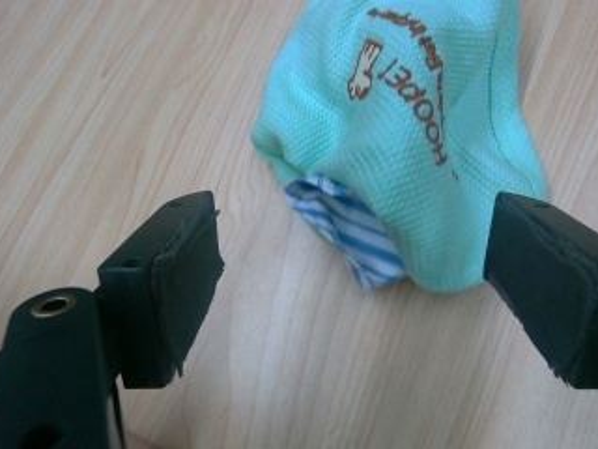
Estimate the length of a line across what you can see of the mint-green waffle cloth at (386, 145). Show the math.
Actual span ≈ 12.7 cm
Edges: (256, 145), (533, 145)
Span in the image = 533 - 256 = 277 px
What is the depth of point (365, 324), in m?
0.178
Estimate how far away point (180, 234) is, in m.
0.083
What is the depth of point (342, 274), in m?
0.187
